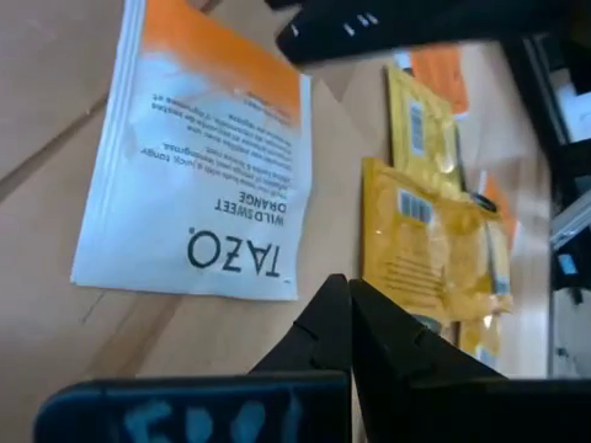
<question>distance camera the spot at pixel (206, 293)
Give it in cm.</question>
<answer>Roughly 10.7 cm from the viewpoint.</answer>
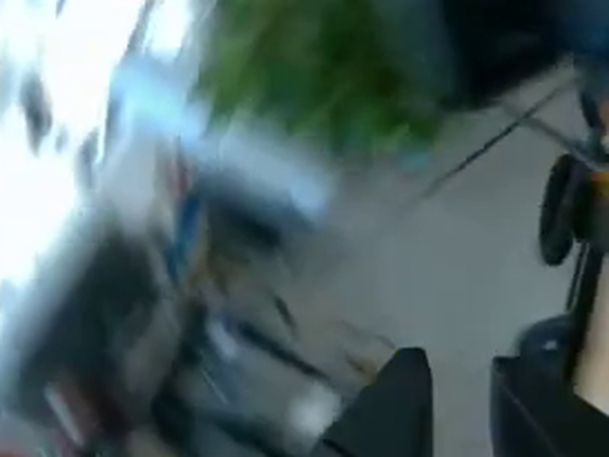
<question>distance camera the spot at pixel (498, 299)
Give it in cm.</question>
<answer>Roughly 288.2 cm from the viewpoint.</answer>
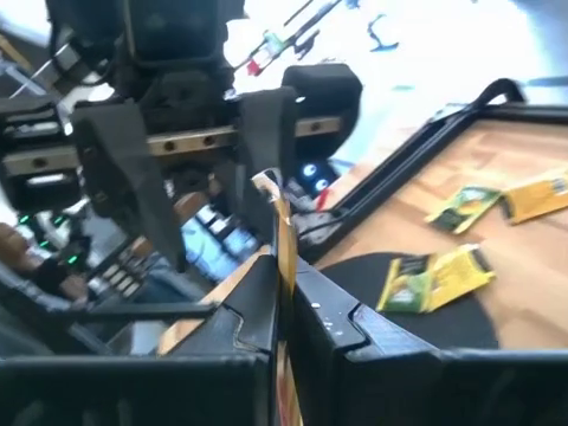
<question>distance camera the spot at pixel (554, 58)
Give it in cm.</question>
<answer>Roughly 226.1 cm from the viewpoint.</answer>
